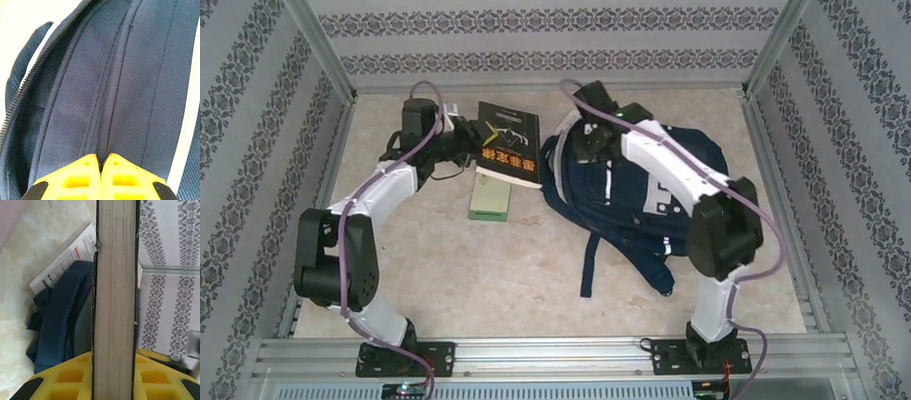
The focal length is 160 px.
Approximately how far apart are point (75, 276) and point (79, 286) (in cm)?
1.7

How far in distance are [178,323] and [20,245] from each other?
0.715m

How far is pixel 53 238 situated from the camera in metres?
0.286

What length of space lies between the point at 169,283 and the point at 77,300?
0.666 meters

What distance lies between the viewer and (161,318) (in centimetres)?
77.6

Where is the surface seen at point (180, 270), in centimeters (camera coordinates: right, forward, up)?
(38.9, 76.5, 14.4)

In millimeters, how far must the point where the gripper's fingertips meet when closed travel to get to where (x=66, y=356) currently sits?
170

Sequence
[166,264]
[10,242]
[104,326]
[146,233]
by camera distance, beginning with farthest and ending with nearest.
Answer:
1. [166,264]
2. [146,233]
3. [10,242]
4. [104,326]

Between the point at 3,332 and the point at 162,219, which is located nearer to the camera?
the point at 3,332

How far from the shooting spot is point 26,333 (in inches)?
10.16

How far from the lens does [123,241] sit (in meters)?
0.057

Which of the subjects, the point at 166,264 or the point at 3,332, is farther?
the point at 166,264

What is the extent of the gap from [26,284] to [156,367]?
23.0 centimetres

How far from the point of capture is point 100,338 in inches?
2.24

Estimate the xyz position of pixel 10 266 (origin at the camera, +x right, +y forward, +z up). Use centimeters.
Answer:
(-12.0, 22.7, 4.5)

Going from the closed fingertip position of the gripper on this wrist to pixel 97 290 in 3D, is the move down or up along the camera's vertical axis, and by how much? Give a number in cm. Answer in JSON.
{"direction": "up", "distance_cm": 3.8}

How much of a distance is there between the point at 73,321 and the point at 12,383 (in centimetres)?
12.8

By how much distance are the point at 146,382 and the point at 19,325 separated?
0.230 metres

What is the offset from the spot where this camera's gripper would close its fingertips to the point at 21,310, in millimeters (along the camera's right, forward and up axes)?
(-122, 154, 19)

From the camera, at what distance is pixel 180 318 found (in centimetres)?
73.7

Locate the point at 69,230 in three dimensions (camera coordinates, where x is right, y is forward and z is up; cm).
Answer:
(-5.8, 31.7, 13.3)

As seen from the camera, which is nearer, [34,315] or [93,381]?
[93,381]

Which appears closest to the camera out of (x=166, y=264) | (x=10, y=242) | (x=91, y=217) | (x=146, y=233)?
(x=10, y=242)

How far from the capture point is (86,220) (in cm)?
36.0

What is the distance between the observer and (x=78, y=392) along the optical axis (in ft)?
0.199

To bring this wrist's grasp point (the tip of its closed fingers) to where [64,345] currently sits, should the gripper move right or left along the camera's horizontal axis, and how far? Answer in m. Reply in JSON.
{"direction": "left", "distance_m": 0.059}

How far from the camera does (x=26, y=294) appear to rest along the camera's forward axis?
0.251m
